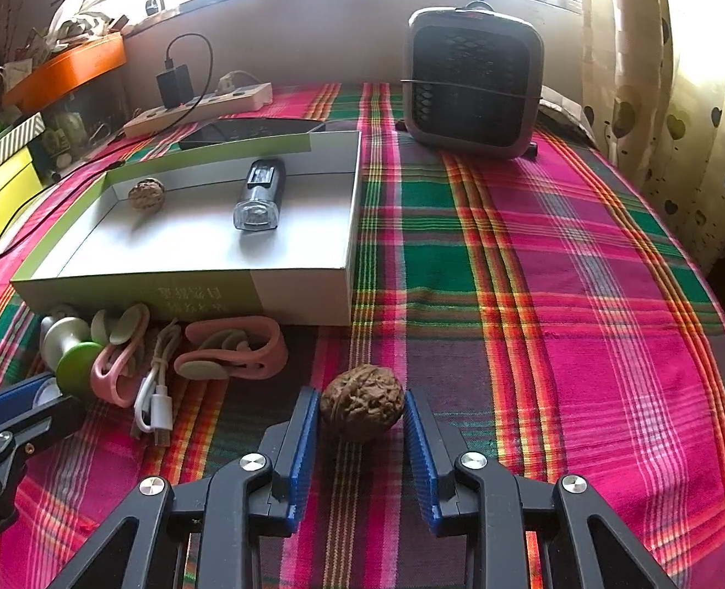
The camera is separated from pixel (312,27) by 17.1 inches.
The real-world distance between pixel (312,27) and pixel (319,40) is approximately 1.1 inches.
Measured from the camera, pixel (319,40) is 17.8 inches away.
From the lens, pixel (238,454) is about 4.5 inches away.
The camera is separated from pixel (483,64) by 8.2 inches.
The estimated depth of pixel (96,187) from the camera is 8.8 inches.
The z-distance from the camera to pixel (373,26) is 16.9 inches.
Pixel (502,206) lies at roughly 8.6 inches from the camera.
